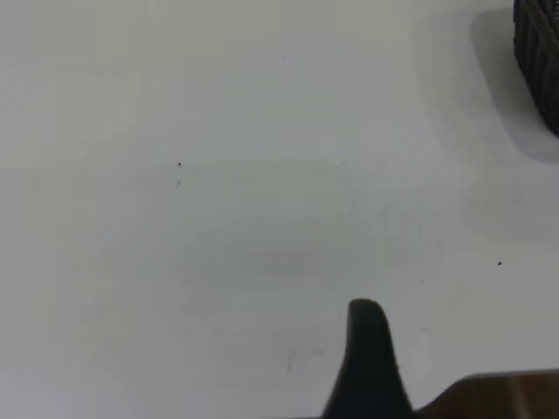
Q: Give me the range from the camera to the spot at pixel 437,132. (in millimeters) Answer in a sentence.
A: The distance between the lens and the spot at pixel 437,132 is 522mm.
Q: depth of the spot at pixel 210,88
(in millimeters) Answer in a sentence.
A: From where the picture was taken, the spot at pixel 210,88 is about 545mm away.
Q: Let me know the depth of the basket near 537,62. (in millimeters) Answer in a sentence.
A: The distance from the camera to the basket near 537,62 is 507mm.
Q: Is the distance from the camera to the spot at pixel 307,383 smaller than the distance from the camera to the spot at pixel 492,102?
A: Yes.
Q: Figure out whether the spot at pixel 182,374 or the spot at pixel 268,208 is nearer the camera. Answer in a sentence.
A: From the camera's viewpoint, the closer of the spot at pixel 268,208 and the spot at pixel 182,374 is the spot at pixel 182,374.
